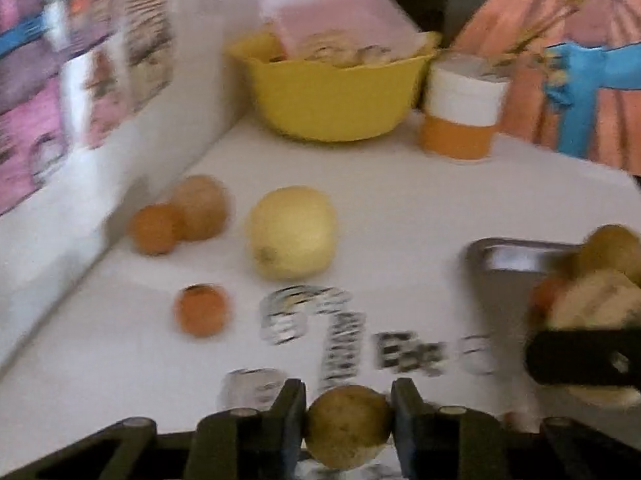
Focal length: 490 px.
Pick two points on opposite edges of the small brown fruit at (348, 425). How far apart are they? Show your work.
Actual size ≈ 2.7 cm
Edge pixels: (346, 470), (350, 384)
Size in pixels = √((350 - 346)² + (470 - 384)²) = 86 px
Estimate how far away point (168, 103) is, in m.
0.34
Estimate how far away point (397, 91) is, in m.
0.45
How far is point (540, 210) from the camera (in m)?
0.43
